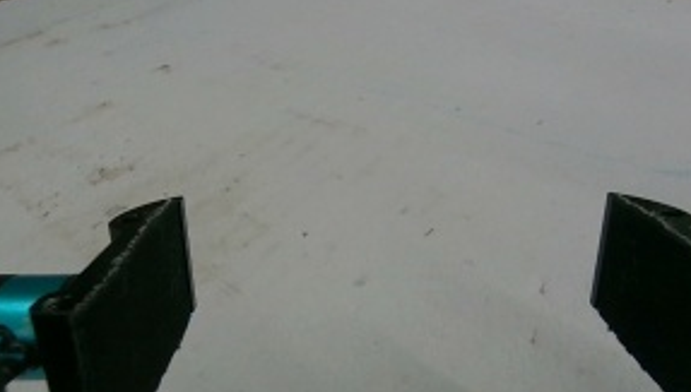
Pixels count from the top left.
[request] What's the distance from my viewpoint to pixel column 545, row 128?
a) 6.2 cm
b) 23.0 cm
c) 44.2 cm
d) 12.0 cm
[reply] b
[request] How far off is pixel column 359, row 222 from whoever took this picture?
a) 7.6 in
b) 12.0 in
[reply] a
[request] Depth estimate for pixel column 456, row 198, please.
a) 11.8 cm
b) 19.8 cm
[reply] b
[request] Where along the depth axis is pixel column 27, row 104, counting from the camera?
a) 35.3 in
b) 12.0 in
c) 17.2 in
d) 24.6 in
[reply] b
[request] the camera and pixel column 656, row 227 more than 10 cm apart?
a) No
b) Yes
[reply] a
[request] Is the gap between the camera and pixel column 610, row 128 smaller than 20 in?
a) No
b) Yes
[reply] b
